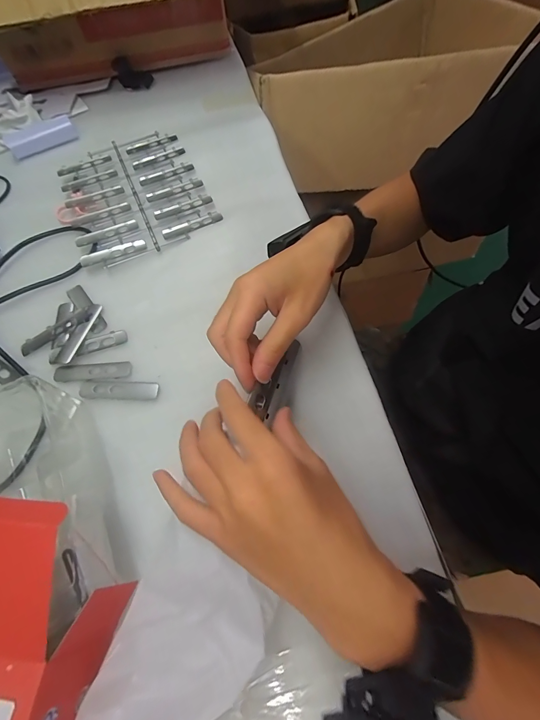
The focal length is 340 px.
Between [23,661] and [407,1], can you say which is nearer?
[23,661]

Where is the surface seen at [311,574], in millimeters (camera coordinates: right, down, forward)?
(21, 110, 175)

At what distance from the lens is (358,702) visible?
17.1cm

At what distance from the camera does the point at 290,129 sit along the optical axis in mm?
576

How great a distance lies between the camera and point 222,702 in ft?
0.647

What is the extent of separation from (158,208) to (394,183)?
29.1cm

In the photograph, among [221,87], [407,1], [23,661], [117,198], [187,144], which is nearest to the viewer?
[23,661]

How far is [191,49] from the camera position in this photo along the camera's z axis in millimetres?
611

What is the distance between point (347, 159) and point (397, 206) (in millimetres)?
287

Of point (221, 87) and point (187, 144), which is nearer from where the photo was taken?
point (187, 144)

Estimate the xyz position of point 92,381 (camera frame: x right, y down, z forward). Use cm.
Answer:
(-17.8, 2.1, 34.2)

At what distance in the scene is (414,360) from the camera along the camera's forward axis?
0.470 metres

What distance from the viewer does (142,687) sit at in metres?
0.201

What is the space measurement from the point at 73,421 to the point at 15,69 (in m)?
0.642

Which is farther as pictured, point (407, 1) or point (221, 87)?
point (407, 1)

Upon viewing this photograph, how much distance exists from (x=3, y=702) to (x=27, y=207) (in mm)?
558

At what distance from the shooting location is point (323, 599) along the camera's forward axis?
17.2cm

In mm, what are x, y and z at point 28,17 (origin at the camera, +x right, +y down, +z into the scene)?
(-330, -468, 464)

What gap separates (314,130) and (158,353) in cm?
48.1

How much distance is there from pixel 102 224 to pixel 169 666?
0.453 metres

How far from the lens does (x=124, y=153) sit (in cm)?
50.0

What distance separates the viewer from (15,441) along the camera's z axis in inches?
12.03

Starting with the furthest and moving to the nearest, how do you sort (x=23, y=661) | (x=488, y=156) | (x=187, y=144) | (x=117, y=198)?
(x=187, y=144) → (x=117, y=198) → (x=488, y=156) → (x=23, y=661)
